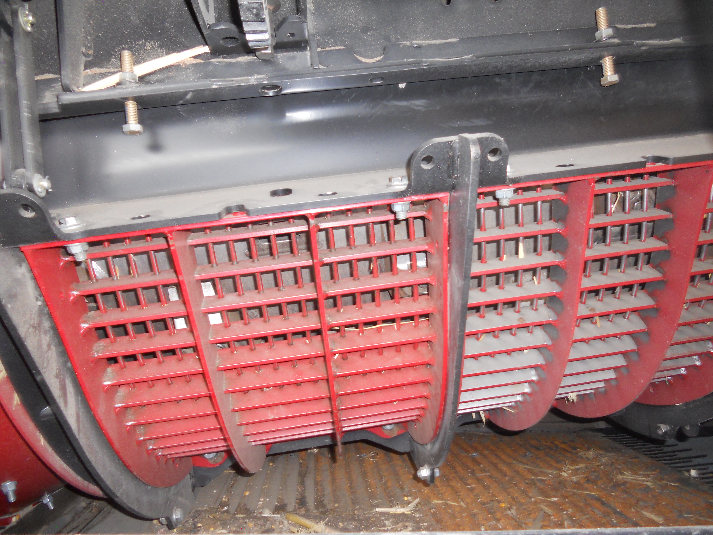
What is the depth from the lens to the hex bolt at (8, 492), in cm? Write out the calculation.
Edges: (9, 480), (9, 502)
Physical size across the view ≈ 3.3 cm
Apparent size = 502 − 480 = 22 px
Focal length ≈ 560 px
Distance from the camera = focal length × physical size ÷ apparent size = 560 × 3.3 ÷ 22 = 84.0 cm
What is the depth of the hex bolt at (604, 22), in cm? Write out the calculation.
Edges: (602, 7), (602, 40)
Physical size across the view ≈ 4.0 cm
Apparent size = 40 − 7 = 33 px
Distance from the camera = focal length × physical size ÷ apparent size = 560 × 4.0 ÷ 33 = 67.9 cm
